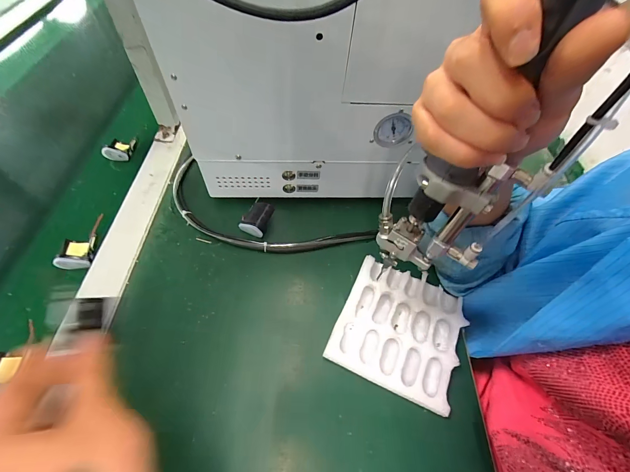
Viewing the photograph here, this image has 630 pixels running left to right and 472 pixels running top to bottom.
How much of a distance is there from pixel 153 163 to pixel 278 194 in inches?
8.45

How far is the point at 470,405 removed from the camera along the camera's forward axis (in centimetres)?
28.9

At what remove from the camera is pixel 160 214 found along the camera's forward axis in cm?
41.0

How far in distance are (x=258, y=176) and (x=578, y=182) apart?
33.5 centimetres

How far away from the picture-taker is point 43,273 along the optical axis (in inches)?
14.38

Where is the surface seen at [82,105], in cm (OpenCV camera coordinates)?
(-56.6, -31.7, 71.3)

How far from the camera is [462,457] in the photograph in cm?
27.2

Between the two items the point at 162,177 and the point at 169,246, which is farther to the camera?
the point at 162,177

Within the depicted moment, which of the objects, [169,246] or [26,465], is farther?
[169,246]

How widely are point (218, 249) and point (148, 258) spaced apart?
0.087 meters

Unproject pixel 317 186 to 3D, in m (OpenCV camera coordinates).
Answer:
(0.004, -0.068, 0.402)

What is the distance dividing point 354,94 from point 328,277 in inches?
8.20

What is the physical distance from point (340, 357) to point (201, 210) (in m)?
0.288

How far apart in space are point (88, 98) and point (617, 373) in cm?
99.3

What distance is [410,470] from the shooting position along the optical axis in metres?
0.267

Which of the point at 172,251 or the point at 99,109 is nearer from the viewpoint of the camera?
the point at 172,251

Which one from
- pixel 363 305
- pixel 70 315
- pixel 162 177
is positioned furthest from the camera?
pixel 162 177

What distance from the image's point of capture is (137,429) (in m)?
0.182

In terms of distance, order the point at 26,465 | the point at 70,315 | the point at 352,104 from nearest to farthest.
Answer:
the point at 26,465 → the point at 70,315 → the point at 352,104

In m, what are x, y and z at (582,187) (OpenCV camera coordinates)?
(0.238, -0.043, 0.262)

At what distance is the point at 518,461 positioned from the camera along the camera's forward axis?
215 millimetres

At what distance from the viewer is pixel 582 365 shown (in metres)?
0.225

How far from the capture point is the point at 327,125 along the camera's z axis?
0.323m
